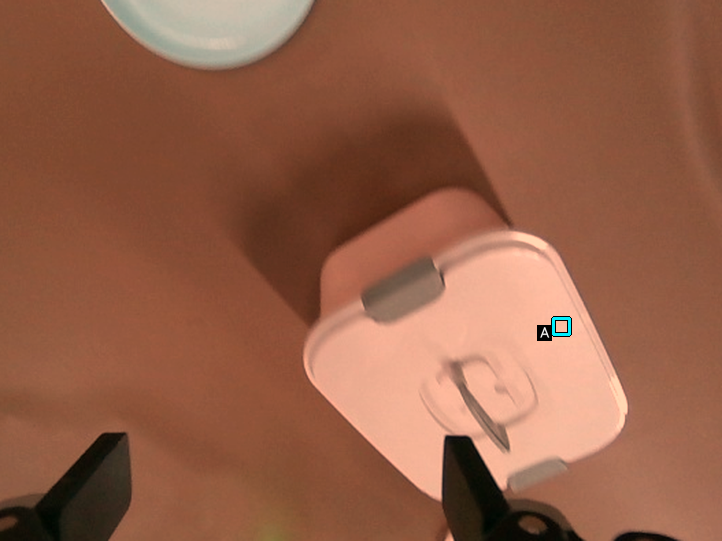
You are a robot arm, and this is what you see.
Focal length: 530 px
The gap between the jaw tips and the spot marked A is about 0.37m.
